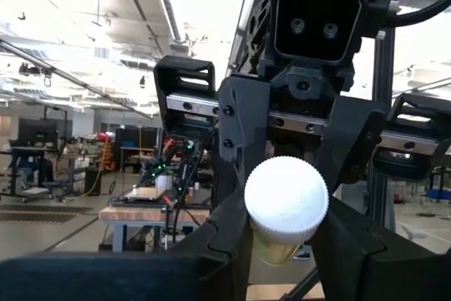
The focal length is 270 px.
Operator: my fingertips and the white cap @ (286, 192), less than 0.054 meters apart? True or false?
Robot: true
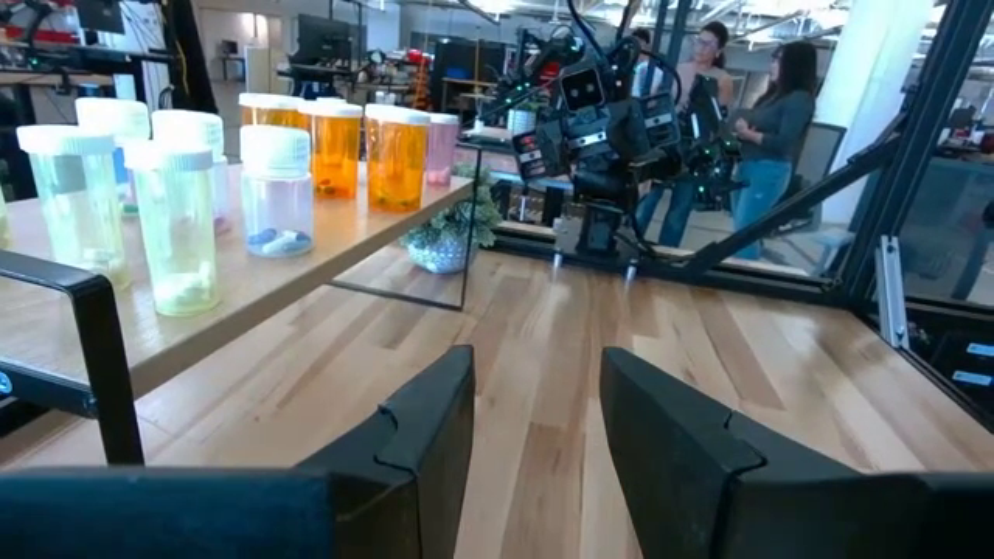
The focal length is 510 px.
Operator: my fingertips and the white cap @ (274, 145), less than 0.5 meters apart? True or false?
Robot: true
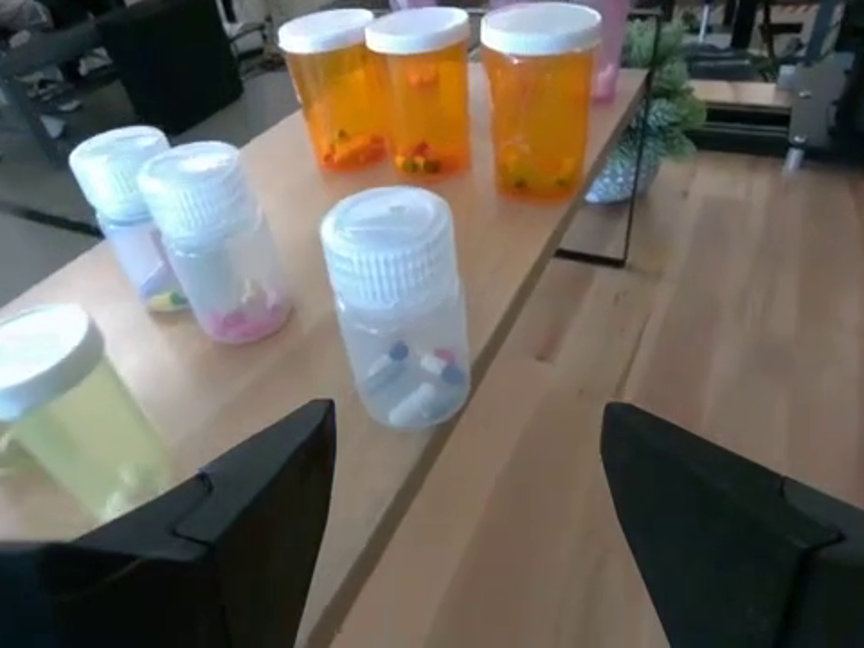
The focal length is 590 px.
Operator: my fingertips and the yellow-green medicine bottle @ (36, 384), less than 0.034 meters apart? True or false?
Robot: false
